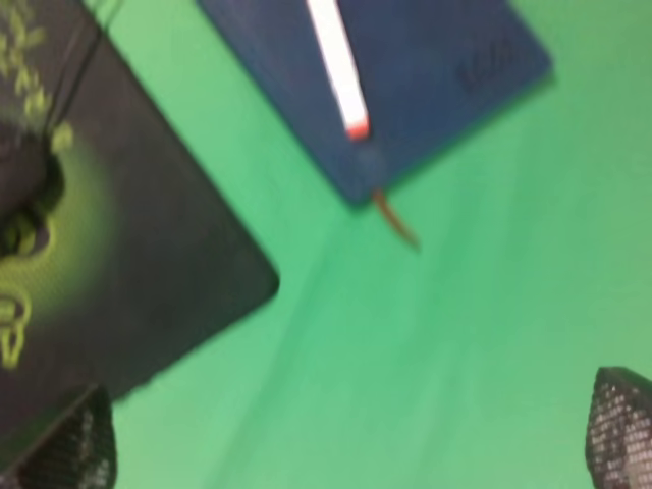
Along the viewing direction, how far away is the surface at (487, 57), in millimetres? 386 millimetres.
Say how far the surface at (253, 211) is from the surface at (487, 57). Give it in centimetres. 17.6 centimetres.
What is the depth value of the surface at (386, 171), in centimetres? 38.2 centimetres.
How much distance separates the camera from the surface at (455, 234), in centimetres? 39.6 centimetres.
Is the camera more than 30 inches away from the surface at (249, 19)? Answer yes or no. No.
